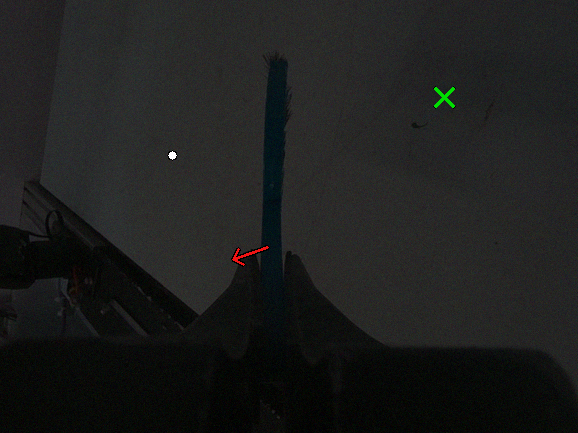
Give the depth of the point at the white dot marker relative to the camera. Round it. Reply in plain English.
Roughly 0.48 m.
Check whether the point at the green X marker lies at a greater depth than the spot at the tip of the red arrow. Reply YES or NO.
NO
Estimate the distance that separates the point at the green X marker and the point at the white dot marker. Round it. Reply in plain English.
Roughly 0.33 m.
